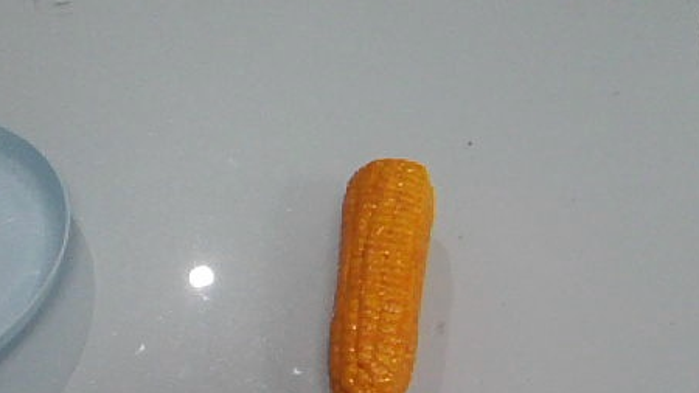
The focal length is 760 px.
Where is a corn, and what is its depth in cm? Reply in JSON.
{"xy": [387, 213], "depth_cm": 34.7}
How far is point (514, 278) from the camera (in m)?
0.380
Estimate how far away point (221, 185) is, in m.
0.416
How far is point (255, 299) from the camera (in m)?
0.378
